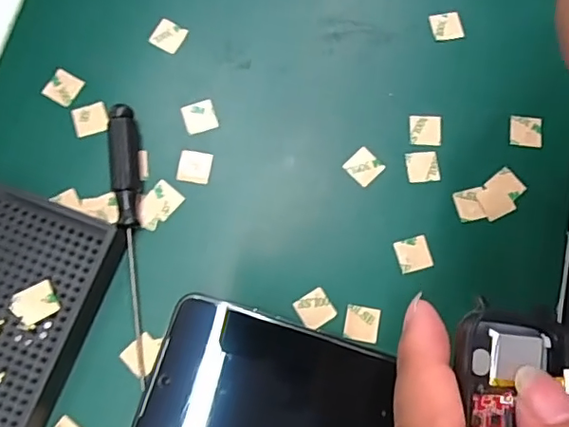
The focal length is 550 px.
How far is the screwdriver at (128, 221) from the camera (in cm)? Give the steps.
Edges: (130, 108), (141, 390)
Real span across the view ≈ 13.0 cm
Span in the image = √((141 − 130)² + (390 − 108)²) = 282 px
Depth = focal length × real span / span in the image = 550 × 13.0 / 282 = 25.4 cm
